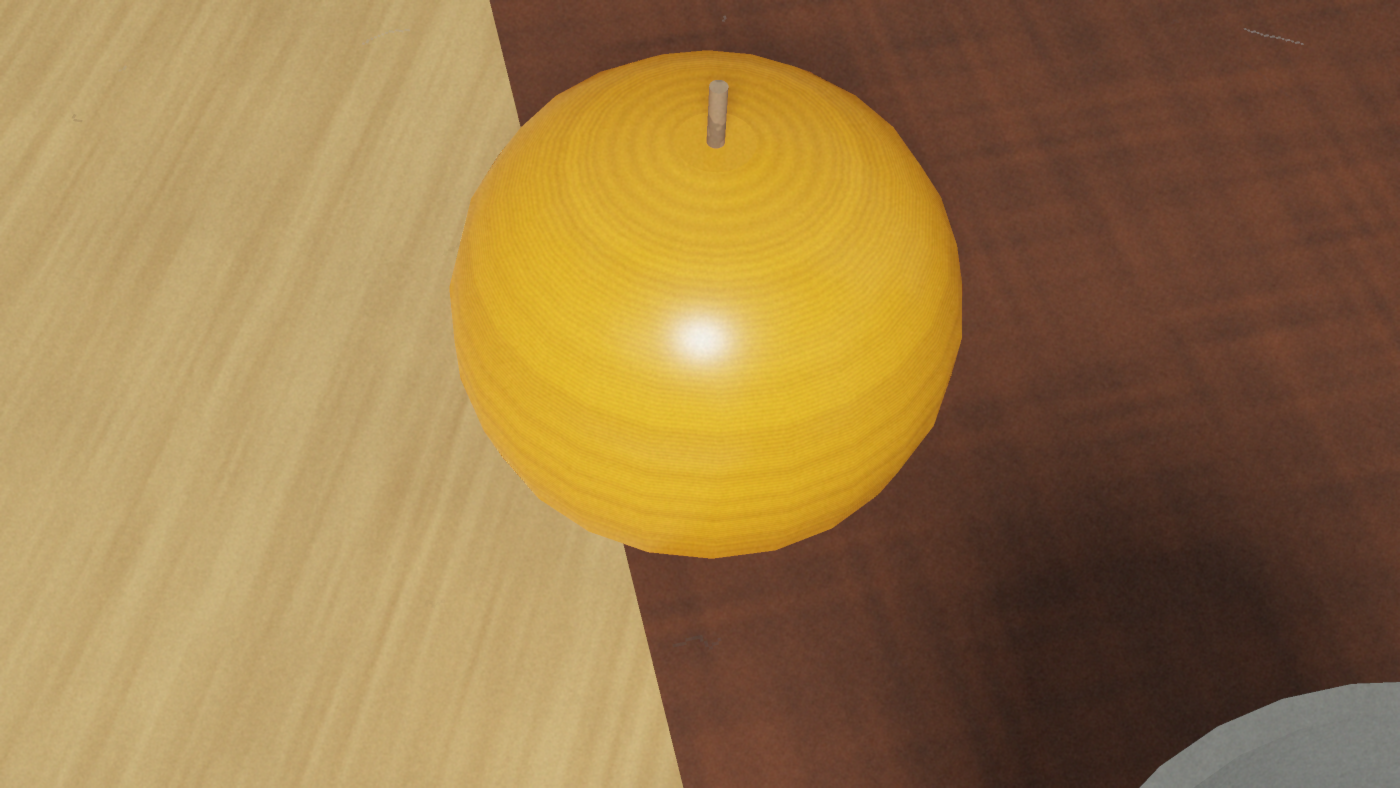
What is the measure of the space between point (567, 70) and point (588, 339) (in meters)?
0.13

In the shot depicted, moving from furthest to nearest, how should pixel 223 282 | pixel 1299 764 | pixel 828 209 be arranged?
pixel 223 282, pixel 828 209, pixel 1299 764

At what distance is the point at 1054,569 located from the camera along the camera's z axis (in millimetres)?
260

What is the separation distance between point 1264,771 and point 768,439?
0.09 meters

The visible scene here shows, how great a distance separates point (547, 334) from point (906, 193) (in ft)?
0.18

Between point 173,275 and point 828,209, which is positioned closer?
point 828,209

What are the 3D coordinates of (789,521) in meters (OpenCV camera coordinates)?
(0.013, 0.018, 0.225)

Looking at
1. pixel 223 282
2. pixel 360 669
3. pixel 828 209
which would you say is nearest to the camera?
pixel 828 209

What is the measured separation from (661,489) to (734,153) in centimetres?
4.6

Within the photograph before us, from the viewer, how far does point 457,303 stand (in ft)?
0.76

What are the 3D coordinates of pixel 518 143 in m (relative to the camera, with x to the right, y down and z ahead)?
(-0.026, -0.036, 0.229)

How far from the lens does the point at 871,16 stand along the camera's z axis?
0.34 metres

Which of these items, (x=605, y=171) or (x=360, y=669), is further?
(x=360, y=669)

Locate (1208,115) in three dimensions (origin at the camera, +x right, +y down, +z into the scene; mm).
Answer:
(103, -56, 321)

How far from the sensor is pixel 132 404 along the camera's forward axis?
27.4 centimetres

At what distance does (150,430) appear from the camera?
271mm

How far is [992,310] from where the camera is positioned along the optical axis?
29.1 centimetres

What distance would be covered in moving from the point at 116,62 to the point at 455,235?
8.4cm

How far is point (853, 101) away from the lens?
0.23 meters

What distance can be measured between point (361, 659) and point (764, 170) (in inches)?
3.96

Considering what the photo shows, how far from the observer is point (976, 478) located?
0.27 m

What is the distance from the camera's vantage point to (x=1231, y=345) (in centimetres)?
28.8
